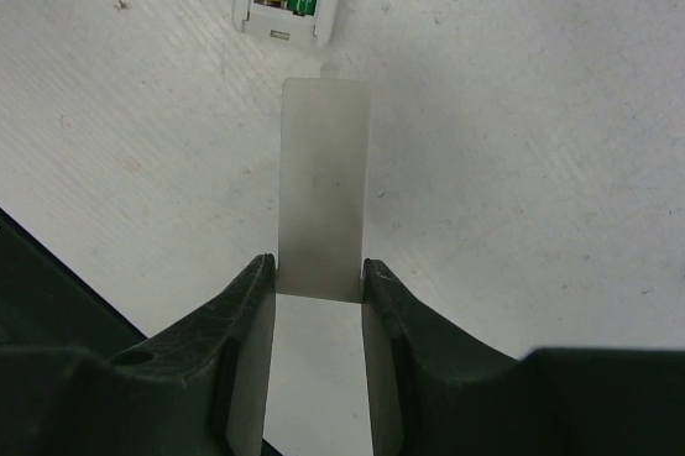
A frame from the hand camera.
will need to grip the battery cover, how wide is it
0.023 meters

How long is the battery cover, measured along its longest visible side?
0.062 meters

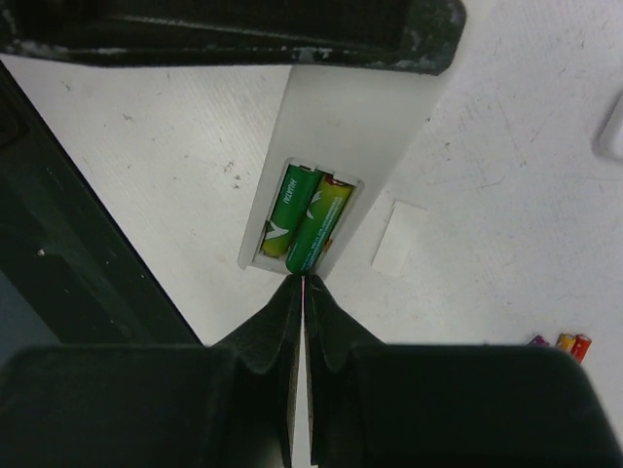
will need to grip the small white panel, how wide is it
0.027 meters

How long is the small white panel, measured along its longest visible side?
0.062 meters

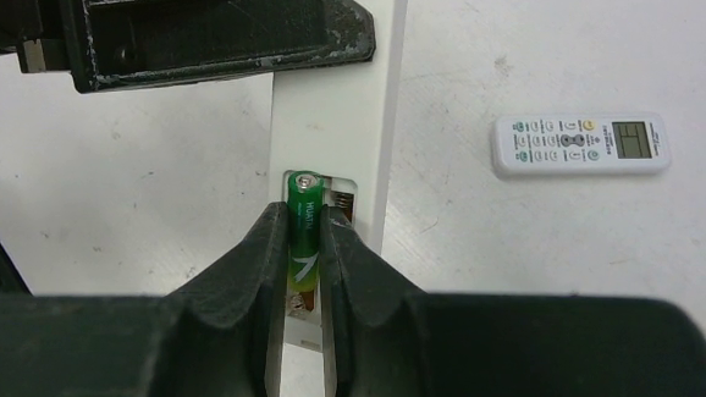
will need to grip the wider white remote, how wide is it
0.047 meters

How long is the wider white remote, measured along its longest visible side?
0.132 meters

